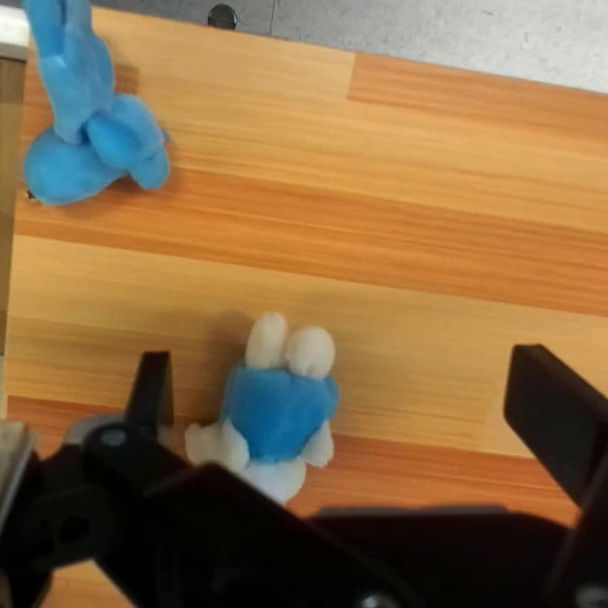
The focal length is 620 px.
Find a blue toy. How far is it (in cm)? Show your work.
Location: (269, 436)
Edges: (229, 377), (332, 442)
Size in the image = sqrt((332 - 229)^2 + (442 - 377)^2) = 122 px
Physical size ≈ 4.7 cm
Distance from the camera = focal length * physical size / size in the image = 620 * 4.7 / 122 = 23.9 cm
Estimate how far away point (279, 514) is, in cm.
8.7
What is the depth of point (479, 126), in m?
0.23
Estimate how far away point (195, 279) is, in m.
0.24
